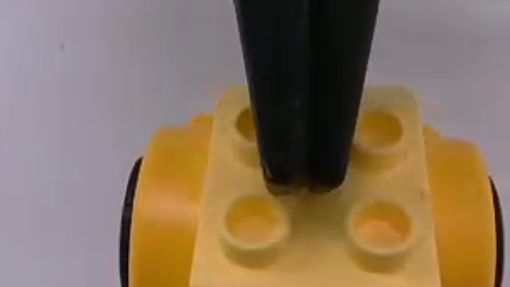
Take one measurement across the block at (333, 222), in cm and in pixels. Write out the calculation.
True span ≈ 3.1 cm
Opposite edges: (198, 222), (433, 222)
Span in the image = 433 - 198 = 235 px
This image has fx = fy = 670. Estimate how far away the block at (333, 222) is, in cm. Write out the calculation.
Depth = focal length * true span / span in the image = 670 * 3.1 / 235 = 8.8 cm
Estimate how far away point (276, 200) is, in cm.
8.7
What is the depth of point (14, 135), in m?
0.147
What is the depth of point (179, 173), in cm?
10.3
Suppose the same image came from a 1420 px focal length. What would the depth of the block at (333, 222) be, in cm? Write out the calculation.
Depth = focal length * true span / span in the image = 1420 * 3.1 / 235 = 18.7 cm
